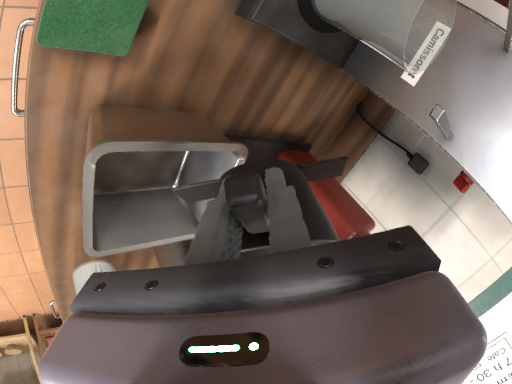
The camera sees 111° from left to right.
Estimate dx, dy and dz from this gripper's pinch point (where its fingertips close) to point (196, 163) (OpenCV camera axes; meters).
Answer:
(-0.087, -0.039, 0.198)

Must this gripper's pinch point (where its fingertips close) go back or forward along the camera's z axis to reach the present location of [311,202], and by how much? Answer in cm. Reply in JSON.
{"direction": "forward", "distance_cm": 1.9}

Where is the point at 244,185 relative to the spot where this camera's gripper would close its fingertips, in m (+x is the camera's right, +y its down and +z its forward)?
(-0.004, 0.000, -0.067)

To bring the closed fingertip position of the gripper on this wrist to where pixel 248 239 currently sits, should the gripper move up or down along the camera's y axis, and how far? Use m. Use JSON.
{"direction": "down", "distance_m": 0.035}

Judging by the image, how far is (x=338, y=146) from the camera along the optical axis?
2.094ft

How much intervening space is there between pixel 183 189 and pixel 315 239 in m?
0.133

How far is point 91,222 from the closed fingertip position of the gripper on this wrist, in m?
0.193

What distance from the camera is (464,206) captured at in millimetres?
440

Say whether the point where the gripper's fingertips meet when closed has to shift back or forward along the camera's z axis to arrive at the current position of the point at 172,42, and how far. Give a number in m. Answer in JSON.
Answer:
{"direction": "forward", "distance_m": 0.072}

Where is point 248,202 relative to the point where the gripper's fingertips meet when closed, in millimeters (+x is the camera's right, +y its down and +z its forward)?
(-3, 8, -68)

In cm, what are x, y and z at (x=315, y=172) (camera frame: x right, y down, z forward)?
(5.7, -1.9, 24.9)

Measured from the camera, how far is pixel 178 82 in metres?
0.303

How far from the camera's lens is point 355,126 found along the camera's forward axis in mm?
599

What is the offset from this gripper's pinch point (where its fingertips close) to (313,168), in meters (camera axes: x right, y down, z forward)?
(0.054, -0.019, 0.054)

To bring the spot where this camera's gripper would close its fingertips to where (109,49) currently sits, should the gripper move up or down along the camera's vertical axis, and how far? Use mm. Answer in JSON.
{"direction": "up", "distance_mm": 130}

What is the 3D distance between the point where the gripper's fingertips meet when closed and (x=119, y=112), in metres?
0.193

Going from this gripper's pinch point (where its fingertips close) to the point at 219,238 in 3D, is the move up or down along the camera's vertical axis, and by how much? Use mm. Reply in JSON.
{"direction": "down", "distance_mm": 23}

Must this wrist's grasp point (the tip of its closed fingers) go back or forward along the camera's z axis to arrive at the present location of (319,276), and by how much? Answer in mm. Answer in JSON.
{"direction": "back", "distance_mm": 123}

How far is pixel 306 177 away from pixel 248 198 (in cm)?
15.1

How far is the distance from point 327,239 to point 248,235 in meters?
0.057
